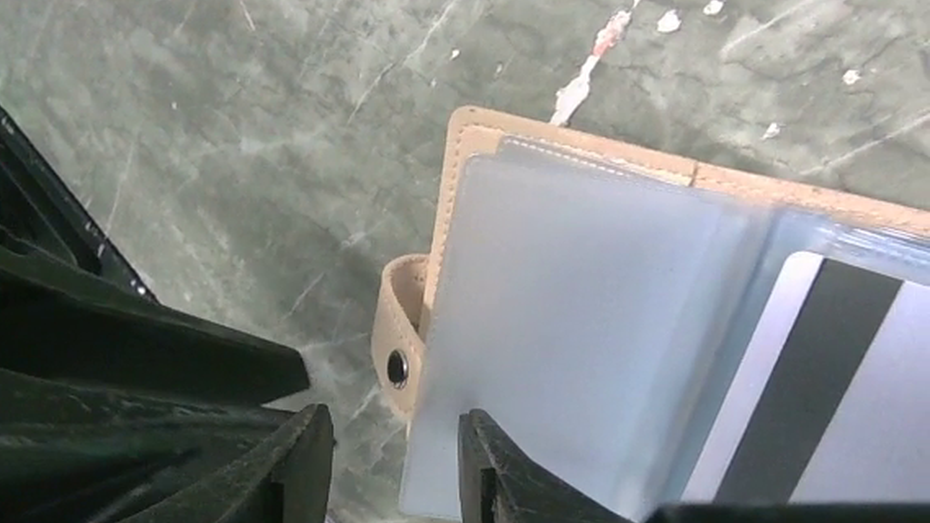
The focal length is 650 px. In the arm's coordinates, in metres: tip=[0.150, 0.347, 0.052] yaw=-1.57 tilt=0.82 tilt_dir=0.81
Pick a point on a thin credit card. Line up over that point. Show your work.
Thin credit card: at (822, 419)
Going straight down, the gripper lands at: (444, 391)
Offset right in the image ≈ 0.079 m
Offset up in the image ≈ 0.012 m (measured parallel to the ground, though from here the point appears below the landing spot)
Image right, in the arm's axes = (cos(yaw), sin(yaw)) = (cos(-1.57), sin(-1.57)) = (0.001, -1.000)
Image up, in the arm's axes = (-sin(yaw), cos(yaw)) = (1.000, 0.001)
Move = offset right · image right + offset up · image up = 0.079 · (0.001, -1.000) + 0.012 · (1.000, 0.001) = (0.012, -0.079) m
Goal = tip + move = (0.150, 0.347) + (0.012, -0.079) = (0.162, 0.268) m
Length of the move = √(0.012² + (-0.079)²) = 0.080 m
Lined up before moving (within 0.02 m)? 0.080 ≥ 0.02, so no
